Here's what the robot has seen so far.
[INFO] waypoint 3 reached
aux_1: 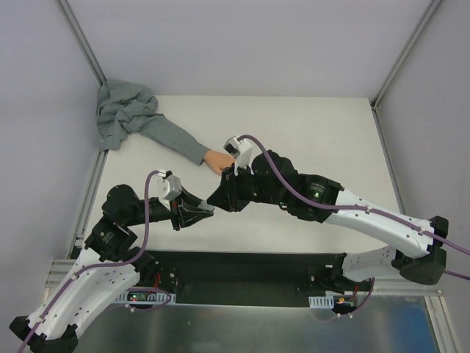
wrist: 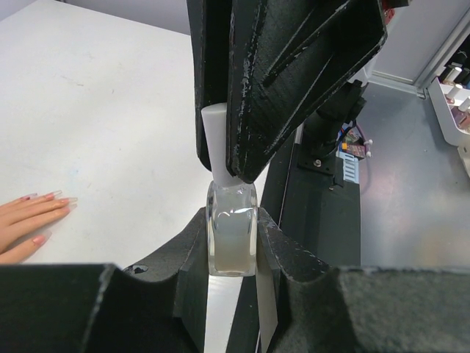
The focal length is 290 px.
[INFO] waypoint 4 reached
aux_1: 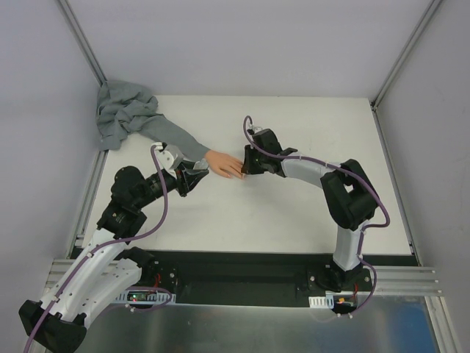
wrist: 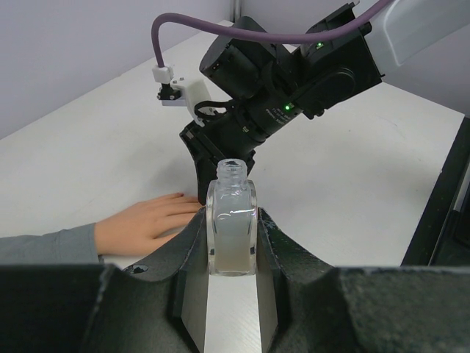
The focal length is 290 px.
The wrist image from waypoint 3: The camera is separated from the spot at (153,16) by 30 inches.
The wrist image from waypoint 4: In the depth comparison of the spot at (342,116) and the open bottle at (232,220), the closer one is the open bottle at (232,220).
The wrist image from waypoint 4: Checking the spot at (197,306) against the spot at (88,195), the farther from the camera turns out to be the spot at (88,195).
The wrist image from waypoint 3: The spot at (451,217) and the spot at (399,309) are 24 inches apart.
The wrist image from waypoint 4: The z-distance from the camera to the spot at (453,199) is 19 inches.
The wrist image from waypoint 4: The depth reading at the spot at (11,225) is 18 inches.
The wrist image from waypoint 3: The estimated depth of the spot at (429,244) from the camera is 19 inches.
